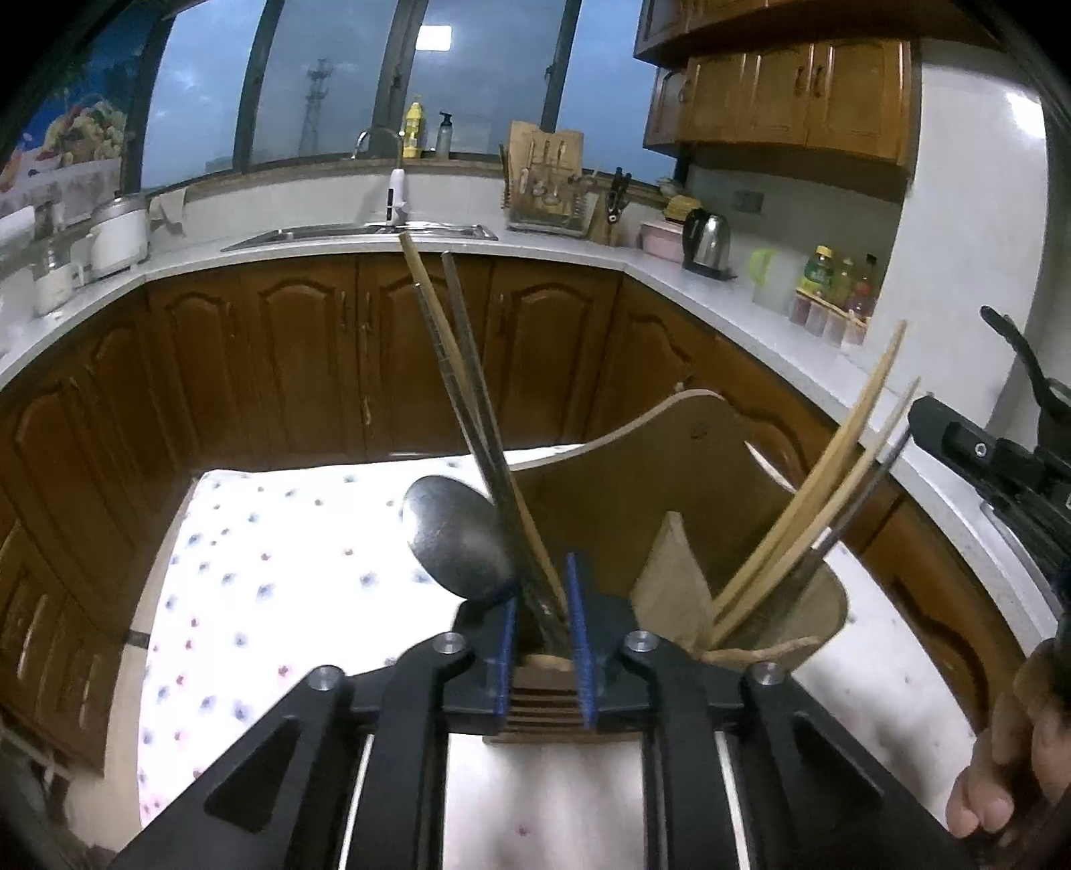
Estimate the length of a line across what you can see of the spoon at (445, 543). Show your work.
Real span ~ 2.2 cm
Endpoints: (413, 553), (500, 528)
Span in the image = sqrt((500 - 413)**2 + (553 - 528)**2) = 91 px
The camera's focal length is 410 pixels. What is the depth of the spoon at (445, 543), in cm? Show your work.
Distance from the camera = focal length * real span / span in the image = 410 * 2.2 / 91 = 9.9 cm
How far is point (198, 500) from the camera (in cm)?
28.7
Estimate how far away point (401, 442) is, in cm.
119.0
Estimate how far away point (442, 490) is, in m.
0.100
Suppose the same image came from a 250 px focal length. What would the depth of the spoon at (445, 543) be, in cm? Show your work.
Distance from the camera = focal length * real span / span in the image = 250 * 2.2 / 91 = 6.0 cm
